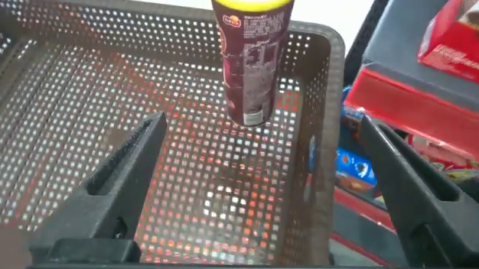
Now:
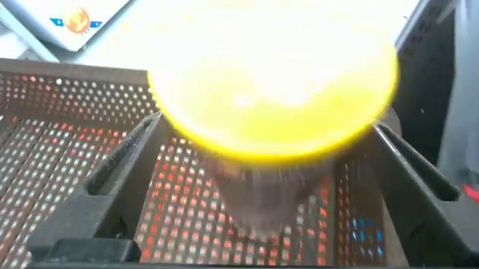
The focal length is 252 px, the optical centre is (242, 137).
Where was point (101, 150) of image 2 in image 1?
[114, 69]
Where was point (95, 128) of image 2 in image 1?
[108, 53]
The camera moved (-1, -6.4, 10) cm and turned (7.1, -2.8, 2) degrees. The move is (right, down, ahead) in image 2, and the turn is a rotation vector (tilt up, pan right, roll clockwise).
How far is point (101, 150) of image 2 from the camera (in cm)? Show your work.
In image 1: (114, 69)
Lens distortion: small
Without the rotation = (114, 69) rotated by (-7.1, 2.8, -2) degrees = (130, 107)
Shift in y = 107 - 150 = -43 px
Pixels from centre = 107 - 137 = -30 px
Depth = (focal length · move down - pixels from centre · move ahead) / shift = (252 · (-6.4) - (-30) · 10) / (-43) = (-1612.8 - (-300)) / (-43) = -1312.8 / (-43) = 30.5 cm
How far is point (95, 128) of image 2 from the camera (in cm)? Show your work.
In image 1: (108, 53)
Lens distortion: small
Without the rotation = (108, 53) rotated by (-7.1, 2.8, -2) degrees = (125, 92)
Shift in y = 92 - 128 = -36 px
Pixels from centre = 92 - 137 = -45 px
Depth = (focal length · move down - pixels from centre · move ahead) / shift = (252 · (-6.4) - (-45) · 10) / (-36) = (-1612.8 - (-450)) / (-36) = -1162.8 / (-36) = 32.3 cm
